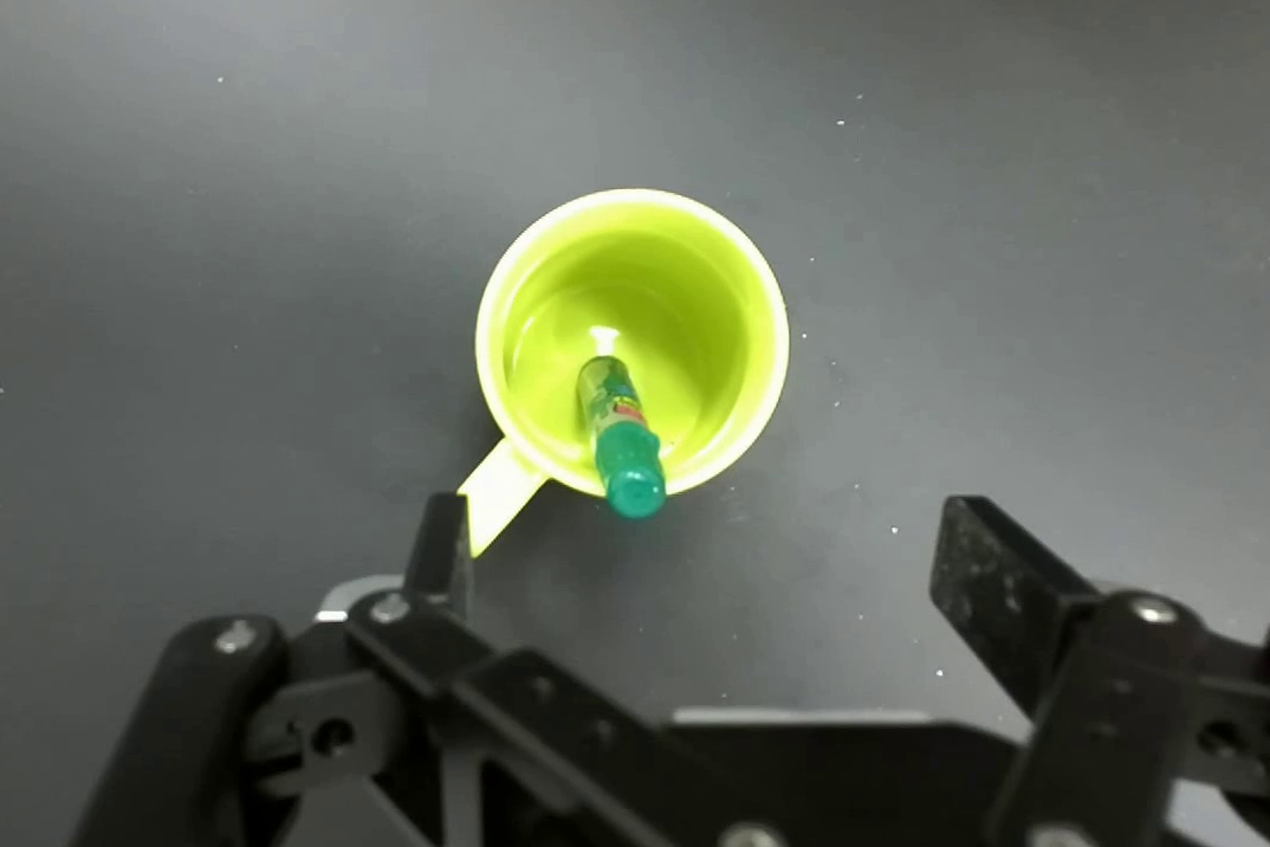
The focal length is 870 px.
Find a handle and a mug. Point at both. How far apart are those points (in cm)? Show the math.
Handle: pixel (501, 484), depth ≈ 25.2 cm
Mug: pixel (633, 280), depth ≈ 32.0 cm
Gap in the image plane ≈ 8.4 cm
Depth gap = 32.0 - 25.2 = 6.8 cm
Total distance = sqrt(gap in the image plane^2 + depth gap^2) = sqrt(8.4^2 + 6.8^2) = 10.8 cm
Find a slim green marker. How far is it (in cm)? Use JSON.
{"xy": [628, 464], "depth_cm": 21.0}
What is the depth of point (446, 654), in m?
0.104
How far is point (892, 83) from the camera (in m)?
0.342
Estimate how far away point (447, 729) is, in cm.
9.5
